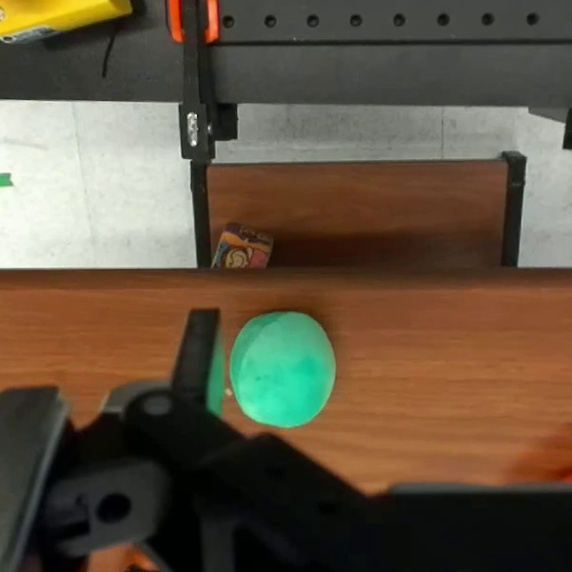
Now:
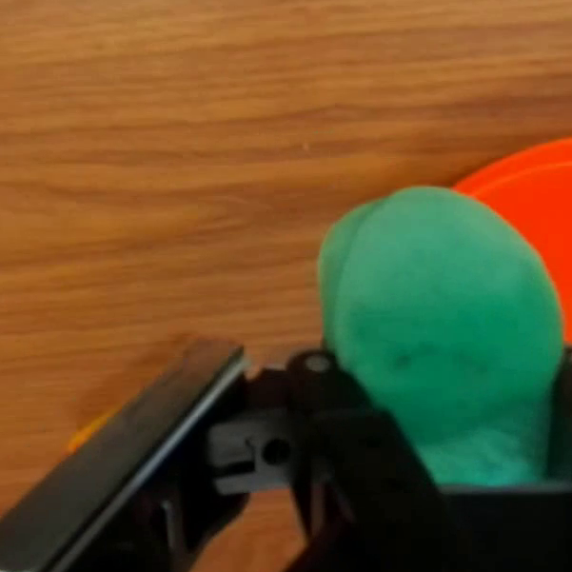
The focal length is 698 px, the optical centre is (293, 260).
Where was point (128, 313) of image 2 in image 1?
hidden
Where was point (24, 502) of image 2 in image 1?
on the gripper
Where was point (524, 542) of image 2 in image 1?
on the gripper
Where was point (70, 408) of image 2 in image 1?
hidden
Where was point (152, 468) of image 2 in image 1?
on the gripper
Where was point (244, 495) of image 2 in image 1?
on the gripper
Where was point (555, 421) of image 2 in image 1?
on the gripper
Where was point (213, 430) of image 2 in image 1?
on the gripper
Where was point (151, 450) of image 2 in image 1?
on the gripper
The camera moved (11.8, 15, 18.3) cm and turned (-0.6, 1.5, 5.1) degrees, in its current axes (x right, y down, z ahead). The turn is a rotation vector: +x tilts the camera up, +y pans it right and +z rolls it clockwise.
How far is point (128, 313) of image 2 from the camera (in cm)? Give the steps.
In image 1: hidden, so can't triangulate
Depth by eye: about 31.0 cm
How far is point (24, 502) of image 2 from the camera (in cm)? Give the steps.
In image 1: it moves with the camera, so can't triangulate
Depth by eye: about 9.3 cm
